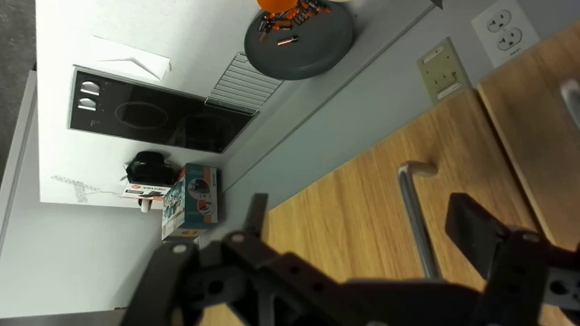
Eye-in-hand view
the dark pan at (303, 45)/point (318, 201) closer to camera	point (318, 201)
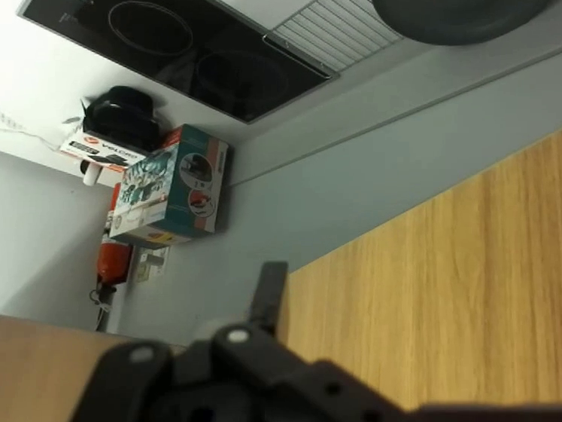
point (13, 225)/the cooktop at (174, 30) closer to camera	the cooktop at (174, 30)
